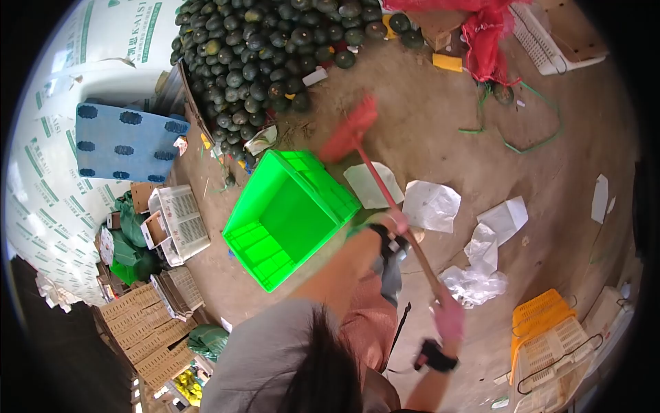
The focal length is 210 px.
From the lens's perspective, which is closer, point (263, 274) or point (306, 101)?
point (306, 101)

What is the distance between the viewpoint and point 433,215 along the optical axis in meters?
0.839

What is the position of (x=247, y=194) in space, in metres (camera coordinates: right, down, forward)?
(-0.354, -0.065, 0.908)

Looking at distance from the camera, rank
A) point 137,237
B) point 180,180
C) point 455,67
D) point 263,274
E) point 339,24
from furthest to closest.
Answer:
1. point 137,237
2. point 180,180
3. point 263,274
4. point 339,24
5. point 455,67

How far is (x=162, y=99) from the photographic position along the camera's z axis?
1.188 meters

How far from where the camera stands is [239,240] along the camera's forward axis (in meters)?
1.090

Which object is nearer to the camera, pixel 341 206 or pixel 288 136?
pixel 341 206

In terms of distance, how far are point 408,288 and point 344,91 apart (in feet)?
3.439

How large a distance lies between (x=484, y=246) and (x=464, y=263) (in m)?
0.127

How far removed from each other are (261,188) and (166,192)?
970 millimetres

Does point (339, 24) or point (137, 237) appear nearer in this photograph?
point (339, 24)

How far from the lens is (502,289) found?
2.209ft

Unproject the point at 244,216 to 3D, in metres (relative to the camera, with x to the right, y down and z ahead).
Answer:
(-0.428, 0.041, 1.063)

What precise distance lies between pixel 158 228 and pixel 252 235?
1028 millimetres

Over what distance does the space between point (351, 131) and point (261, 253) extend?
2.607 feet

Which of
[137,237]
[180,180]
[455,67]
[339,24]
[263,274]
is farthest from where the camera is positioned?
[137,237]

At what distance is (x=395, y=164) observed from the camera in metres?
0.884

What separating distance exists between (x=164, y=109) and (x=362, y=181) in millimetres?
1860

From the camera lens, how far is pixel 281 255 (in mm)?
1212

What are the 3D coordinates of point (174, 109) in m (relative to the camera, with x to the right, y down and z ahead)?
(-1.350, -0.888, 1.365)

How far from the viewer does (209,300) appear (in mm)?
1840

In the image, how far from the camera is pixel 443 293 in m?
0.381

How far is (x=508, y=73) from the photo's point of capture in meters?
0.441
